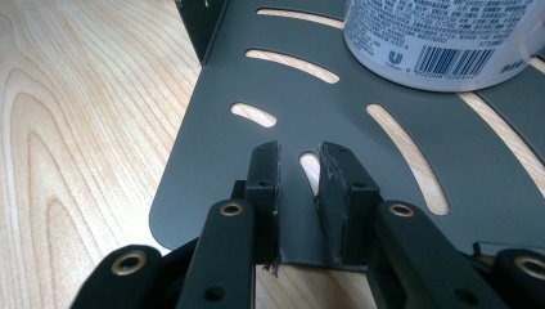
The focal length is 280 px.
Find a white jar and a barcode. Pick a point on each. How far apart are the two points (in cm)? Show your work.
White jar: pixel (440, 45), depth ~ 10.7 cm
Barcode: pixel (441, 62), depth ~ 11.2 cm
Offset in the image plane ~ 0.6 cm
Depth offset = 11.2 - 10.7 = 0.5 cm
Straight-line distance = sqrt(offset in the image plane**2 + depth offset**2) = sqrt(0.6**2 + 0.5**2) = 0.8 cm
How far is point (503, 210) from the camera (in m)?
0.098
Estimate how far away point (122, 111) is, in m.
0.148
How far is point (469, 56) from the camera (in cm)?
10.8
